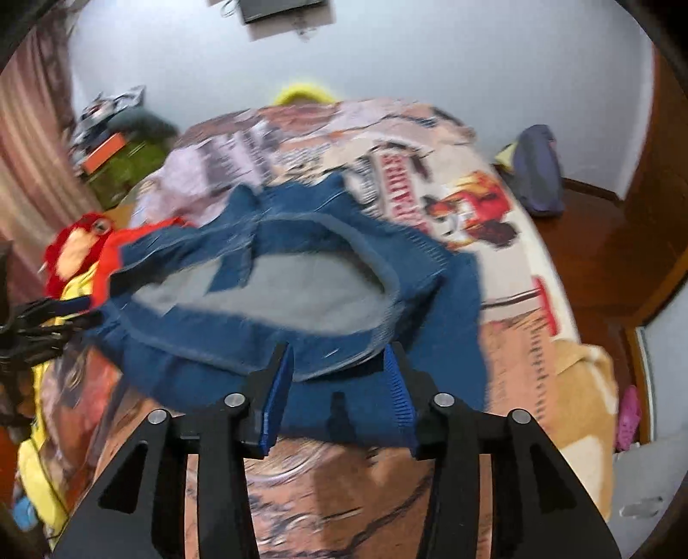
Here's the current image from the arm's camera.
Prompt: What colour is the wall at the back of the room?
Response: The wall is a pale bluish white.

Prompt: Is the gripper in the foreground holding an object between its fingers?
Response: No, the fingers of the foreground gripper are open and nothing is held between them.

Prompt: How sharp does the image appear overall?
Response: The image appears somewhat soft, with fine details smeared.

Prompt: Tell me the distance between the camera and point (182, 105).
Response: 44.4 inches

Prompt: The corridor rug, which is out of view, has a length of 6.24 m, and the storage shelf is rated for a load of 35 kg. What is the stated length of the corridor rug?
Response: 6.24 m

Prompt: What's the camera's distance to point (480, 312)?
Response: 8.1 inches

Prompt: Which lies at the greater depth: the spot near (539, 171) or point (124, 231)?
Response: the spot near (539, 171)

